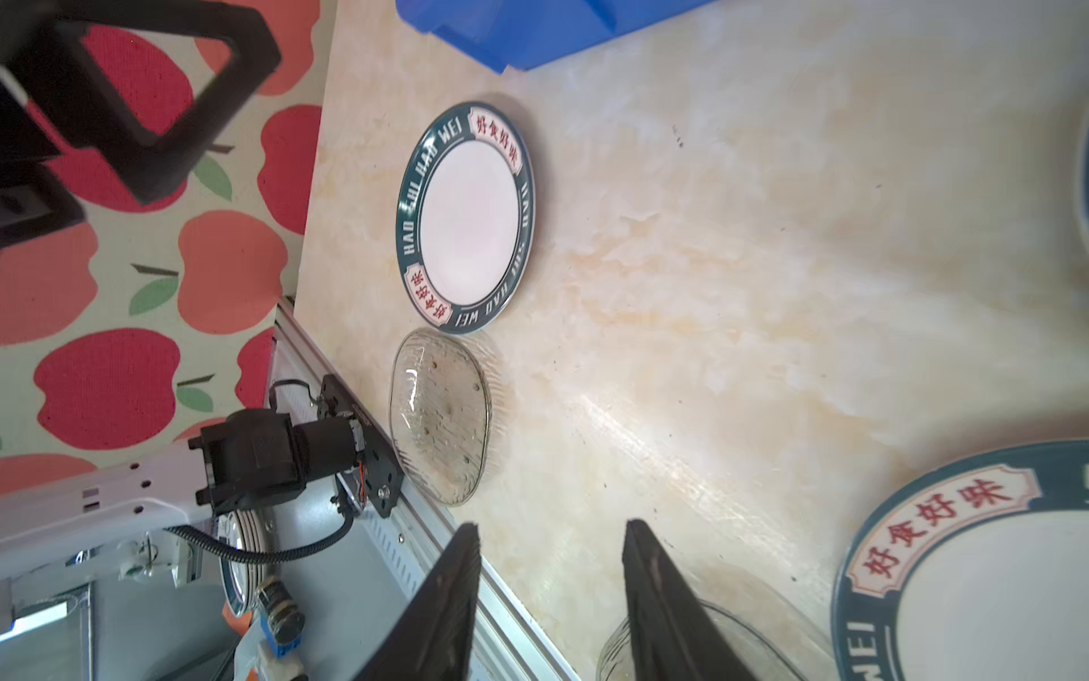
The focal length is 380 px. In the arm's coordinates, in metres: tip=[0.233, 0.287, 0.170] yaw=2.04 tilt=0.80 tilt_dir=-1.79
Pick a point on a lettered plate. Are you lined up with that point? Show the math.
Lettered plate: pixel (962, 589)
Where the gripper would land if it went straight down: (716, 422)
Error right in the picture: about 0.095 m
Error up in the picture: about -0.051 m
Picture right, in the arm's axes = (cos(yaw), sin(yaw)) = (cos(2.04), sin(2.04)) = (-0.452, 0.892)
Picture up, in the arm's axes = (-sin(yaw), cos(yaw)) = (-0.892, -0.452)
Move = error right * picture right + error up * picture up = 0.095 * (-0.452, 0.892) + (-0.051) * (-0.892, -0.452) = (0.003, 0.108) m
Goal = tip + move = (0.233, 0.287) + (0.003, 0.108) = (0.236, 0.395) m
Length of the move = sqrt(0.003^2 + 0.108^2) = 0.108 m
Lined up (within 0.02 m)? 0.108 >= 0.02, so no
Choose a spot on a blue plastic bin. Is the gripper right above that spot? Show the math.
Blue plastic bin: pixel (519, 34)
Where the gripper would land if it went straight down: (716, 422)
Error right in the picture: about -0.107 m
Error up in the picture: about 0.228 m
Picture right, in the arm's axes = (cos(yaw), sin(yaw)) = (cos(2.04), sin(2.04)) = (-0.452, 0.892)
Picture up, in the arm's axes = (-sin(yaw), cos(yaw)) = (-0.892, -0.452)
Move = error right * picture right + error up * picture up = -0.107 * (-0.452, 0.892) + 0.228 * (-0.892, -0.452) = (-0.155, -0.199) m
Goal = tip + move = (0.233, 0.287) + (-0.155, -0.199) = (0.078, 0.088) m
Length of the move = sqrt((-0.155)^2 + (-0.199)^2) = 0.252 m
Lined up (within 0.02 m)? 0.252 >= 0.02, so no
